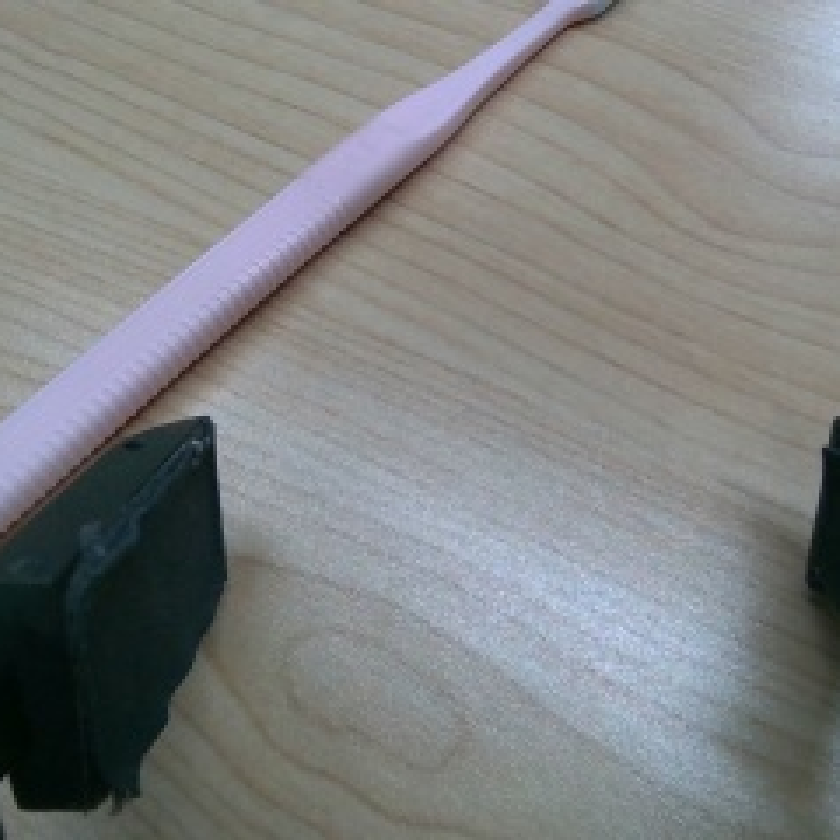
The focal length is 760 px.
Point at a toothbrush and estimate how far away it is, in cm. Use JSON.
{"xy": [236, 292], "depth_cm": 12.1}
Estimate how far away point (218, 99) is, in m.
0.149
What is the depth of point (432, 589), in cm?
10.3
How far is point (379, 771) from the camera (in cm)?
9.2
